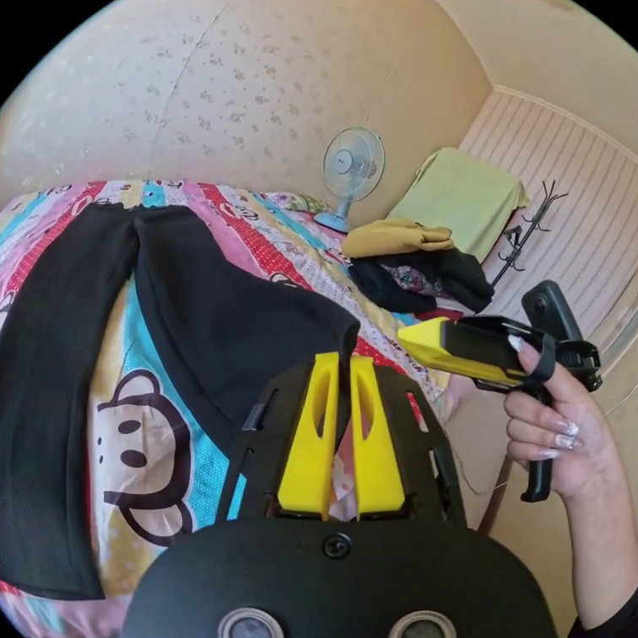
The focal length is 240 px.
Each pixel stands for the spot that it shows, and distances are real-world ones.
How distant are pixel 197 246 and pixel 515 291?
93.93 inches

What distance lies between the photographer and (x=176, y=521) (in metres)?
0.16

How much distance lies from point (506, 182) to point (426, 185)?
29.79 inches

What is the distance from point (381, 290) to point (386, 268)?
0.08m

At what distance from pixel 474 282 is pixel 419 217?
1.57 metres

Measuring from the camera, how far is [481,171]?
1668 millimetres

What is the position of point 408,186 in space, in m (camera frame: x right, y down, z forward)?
(0.842, -1.362, 2.139)

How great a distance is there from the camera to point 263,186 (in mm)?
1544

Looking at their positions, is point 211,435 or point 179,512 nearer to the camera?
point 179,512

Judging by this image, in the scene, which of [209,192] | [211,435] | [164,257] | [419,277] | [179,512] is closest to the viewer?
[179,512]

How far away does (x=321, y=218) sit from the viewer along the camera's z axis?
1.47m

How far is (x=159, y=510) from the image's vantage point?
15.8cm

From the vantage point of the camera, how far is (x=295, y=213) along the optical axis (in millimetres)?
1450

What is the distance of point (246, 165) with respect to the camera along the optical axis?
4.566 feet

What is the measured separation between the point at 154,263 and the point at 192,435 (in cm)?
39.2

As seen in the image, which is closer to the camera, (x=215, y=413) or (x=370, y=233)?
(x=215, y=413)

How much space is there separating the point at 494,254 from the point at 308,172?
1.68 meters

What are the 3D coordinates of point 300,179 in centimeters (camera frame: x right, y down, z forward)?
(-15.9, -102.9, 163.1)

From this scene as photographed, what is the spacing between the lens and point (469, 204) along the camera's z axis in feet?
5.72

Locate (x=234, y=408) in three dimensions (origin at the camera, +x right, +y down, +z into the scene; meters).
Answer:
(-0.112, 0.110, 0.285)

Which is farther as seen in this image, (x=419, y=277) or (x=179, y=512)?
(x=419, y=277)

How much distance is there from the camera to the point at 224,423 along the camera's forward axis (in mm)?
269

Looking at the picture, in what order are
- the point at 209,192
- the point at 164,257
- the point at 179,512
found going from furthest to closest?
the point at 209,192 → the point at 164,257 → the point at 179,512
